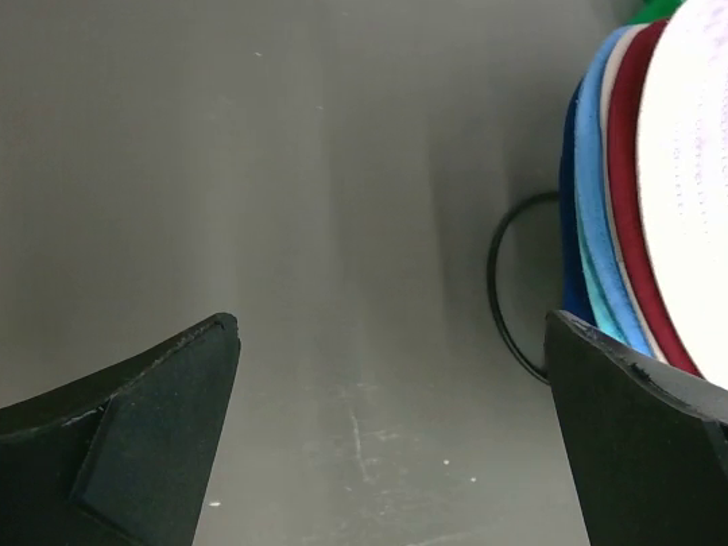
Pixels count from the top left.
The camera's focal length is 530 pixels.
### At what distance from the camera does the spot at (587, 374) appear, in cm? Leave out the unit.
11.5

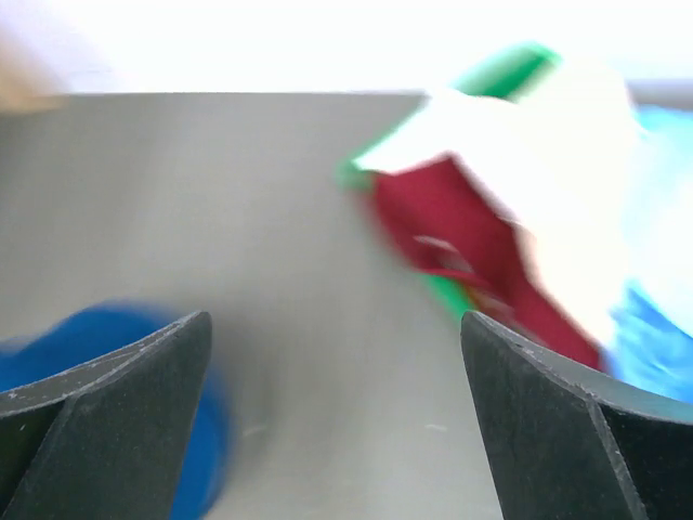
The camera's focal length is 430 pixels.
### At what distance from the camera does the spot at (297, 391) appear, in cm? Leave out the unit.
40.8

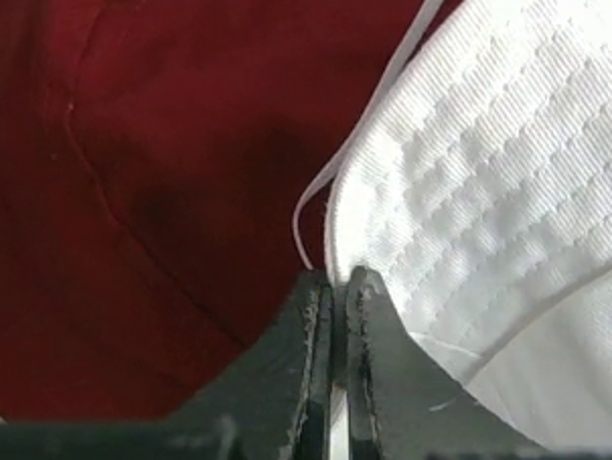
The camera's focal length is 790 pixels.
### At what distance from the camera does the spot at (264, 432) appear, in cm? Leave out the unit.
7.7

